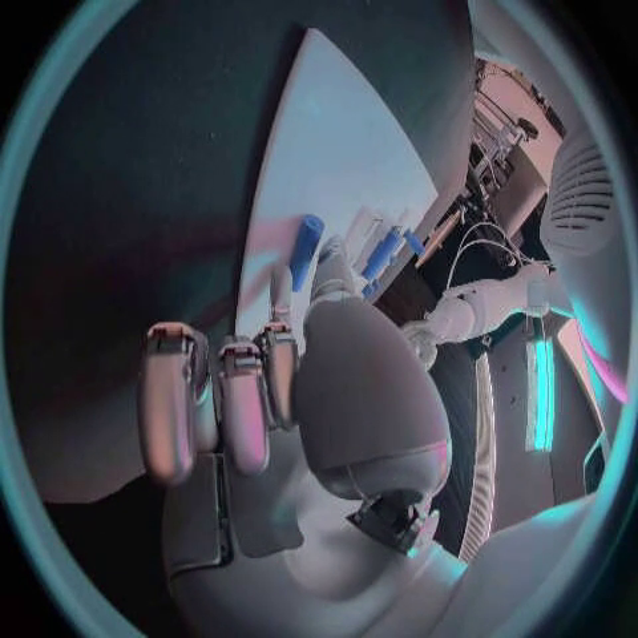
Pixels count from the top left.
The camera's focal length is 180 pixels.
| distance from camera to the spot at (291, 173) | 3.3 in. |
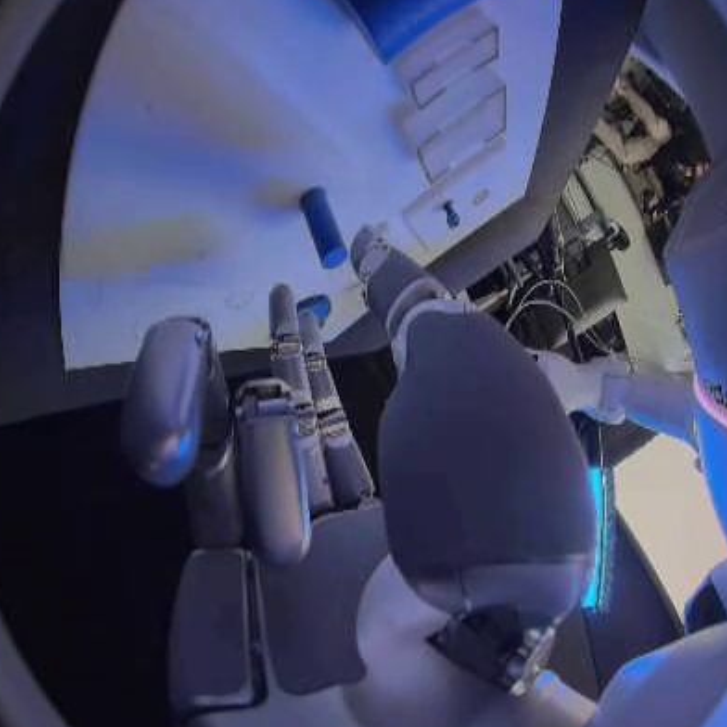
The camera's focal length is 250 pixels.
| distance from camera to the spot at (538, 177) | 10.1 in. |
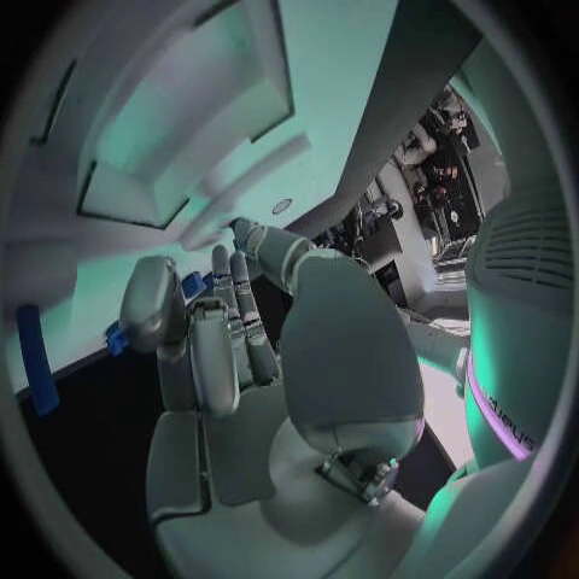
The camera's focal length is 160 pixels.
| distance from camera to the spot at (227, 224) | 5.0 in. |
